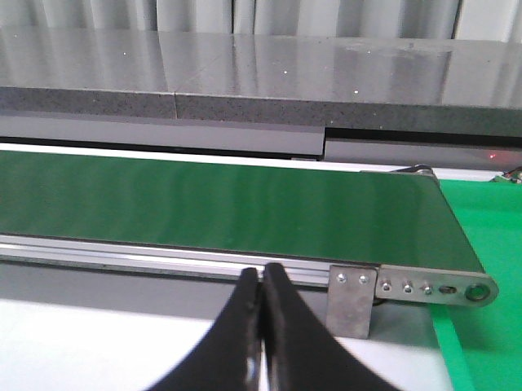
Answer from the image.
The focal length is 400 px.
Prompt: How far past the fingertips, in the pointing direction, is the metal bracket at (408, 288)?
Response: 14.9cm

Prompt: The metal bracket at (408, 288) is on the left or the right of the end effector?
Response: right

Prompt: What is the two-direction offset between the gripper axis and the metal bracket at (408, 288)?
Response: 10.3cm to the right / 10.0cm down

